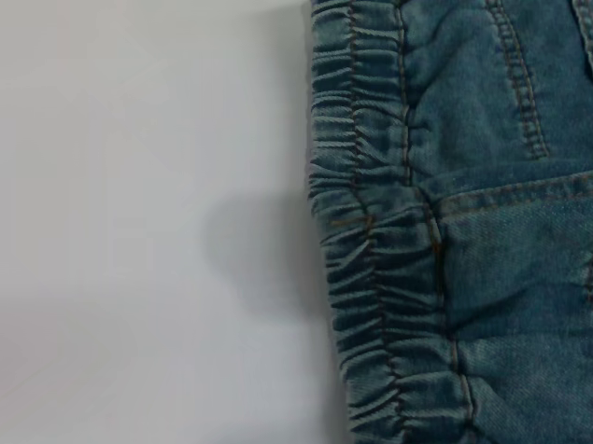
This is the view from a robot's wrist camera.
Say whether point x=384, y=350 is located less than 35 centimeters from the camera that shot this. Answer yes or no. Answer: yes
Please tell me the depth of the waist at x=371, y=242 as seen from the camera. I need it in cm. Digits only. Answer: 22.3
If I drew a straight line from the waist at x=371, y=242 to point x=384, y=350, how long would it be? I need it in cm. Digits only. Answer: 4.2
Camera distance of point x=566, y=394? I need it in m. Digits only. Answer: 0.211
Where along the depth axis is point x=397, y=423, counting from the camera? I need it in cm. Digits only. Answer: 20.5
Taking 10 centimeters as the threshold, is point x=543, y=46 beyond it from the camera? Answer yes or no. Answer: yes
